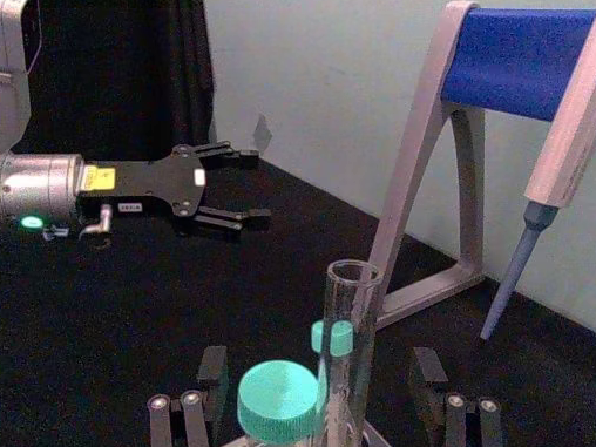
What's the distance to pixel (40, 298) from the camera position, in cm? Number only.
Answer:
45.8
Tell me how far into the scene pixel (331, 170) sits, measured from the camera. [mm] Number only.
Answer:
701
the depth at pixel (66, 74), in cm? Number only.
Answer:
83.9
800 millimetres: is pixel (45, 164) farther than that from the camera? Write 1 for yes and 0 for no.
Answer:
0
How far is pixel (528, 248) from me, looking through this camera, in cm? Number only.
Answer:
28.1
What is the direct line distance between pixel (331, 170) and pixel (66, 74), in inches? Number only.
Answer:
21.0
